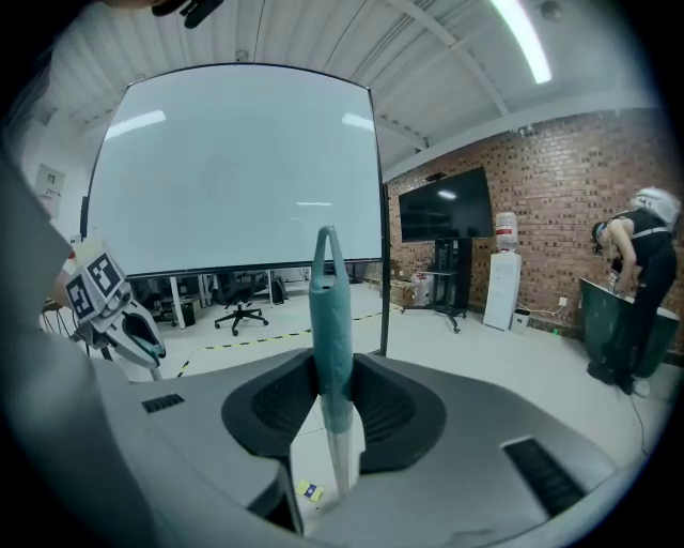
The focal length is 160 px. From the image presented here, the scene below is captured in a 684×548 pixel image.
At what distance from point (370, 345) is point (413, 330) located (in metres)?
0.557

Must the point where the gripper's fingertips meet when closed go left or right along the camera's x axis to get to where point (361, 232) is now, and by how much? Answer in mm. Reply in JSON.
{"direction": "right", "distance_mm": 98}

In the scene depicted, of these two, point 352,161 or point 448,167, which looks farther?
point 448,167

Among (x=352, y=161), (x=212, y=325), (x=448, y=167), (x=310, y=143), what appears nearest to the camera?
(x=310, y=143)

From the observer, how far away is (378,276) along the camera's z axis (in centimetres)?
371.0

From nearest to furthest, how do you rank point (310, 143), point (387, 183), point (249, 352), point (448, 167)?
1. point (310, 143)
2. point (249, 352)
3. point (448, 167)
4. point (387, 183)

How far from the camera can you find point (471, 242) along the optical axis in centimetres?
183.4

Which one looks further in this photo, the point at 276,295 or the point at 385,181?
the point at 385,181

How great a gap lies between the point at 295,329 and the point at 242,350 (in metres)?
0.609

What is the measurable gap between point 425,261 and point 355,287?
1.662m

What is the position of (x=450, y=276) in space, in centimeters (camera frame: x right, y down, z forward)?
(142.2, 6.9, 179.1)

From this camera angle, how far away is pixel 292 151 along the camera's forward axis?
45.3 cm

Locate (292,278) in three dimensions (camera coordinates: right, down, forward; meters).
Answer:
(-1.102, 0.188, 3.874)

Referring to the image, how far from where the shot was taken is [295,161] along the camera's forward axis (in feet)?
1.517

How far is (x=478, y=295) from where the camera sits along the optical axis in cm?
180.1

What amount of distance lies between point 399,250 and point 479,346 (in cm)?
231.1

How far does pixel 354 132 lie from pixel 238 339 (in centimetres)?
186.7

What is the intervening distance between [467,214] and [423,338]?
1319 millimetres

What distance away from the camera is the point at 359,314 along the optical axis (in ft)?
6.910

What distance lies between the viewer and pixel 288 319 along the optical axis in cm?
196.9

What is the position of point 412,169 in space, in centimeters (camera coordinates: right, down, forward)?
(139.5, -189.6, 257.6)

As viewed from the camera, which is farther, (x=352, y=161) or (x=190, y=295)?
(x=190, y=295)

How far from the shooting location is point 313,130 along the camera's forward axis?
0.468m

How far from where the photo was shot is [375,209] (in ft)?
1.971

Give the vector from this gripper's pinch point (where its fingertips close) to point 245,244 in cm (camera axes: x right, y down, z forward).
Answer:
(-26.4, -13.1, 33.1)

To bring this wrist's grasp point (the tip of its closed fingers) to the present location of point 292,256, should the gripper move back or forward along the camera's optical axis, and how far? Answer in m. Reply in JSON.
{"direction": "forward", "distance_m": 0.391}

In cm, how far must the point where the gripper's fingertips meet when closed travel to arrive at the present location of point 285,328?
182.2
